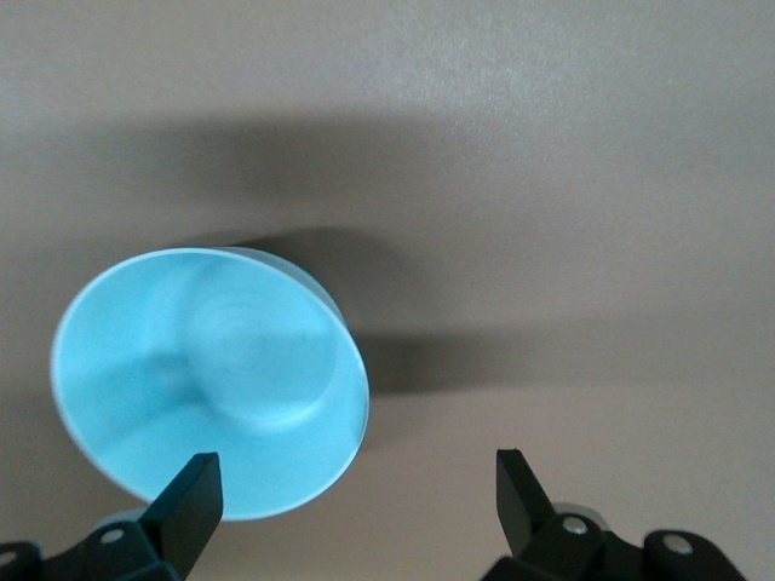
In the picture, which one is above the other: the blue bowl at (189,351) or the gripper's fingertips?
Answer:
the blue bowl at (189,351)
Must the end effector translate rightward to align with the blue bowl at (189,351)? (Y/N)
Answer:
N
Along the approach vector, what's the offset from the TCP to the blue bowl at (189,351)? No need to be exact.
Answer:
0.06 m
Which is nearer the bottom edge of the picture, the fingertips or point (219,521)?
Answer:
point (219,521)
